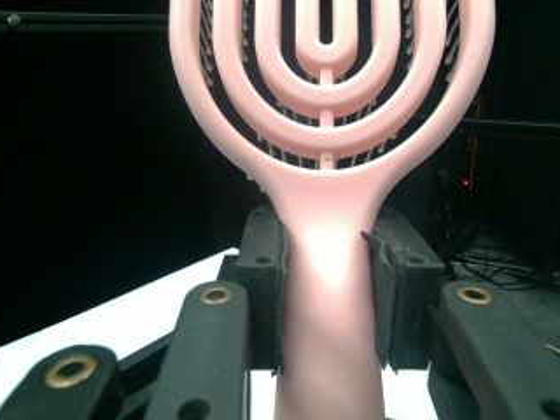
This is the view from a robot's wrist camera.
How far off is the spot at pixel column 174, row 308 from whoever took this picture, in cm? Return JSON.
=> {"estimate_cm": 42.3}
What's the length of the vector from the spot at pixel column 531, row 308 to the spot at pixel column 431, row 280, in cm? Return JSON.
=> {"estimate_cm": 163.1}
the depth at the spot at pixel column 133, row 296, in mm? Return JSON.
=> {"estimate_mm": 449}
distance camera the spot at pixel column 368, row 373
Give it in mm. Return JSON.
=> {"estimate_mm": 88}
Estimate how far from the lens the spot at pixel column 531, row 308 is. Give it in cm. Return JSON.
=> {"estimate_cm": 138.2}
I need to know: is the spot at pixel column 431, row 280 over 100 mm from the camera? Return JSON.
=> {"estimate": false}
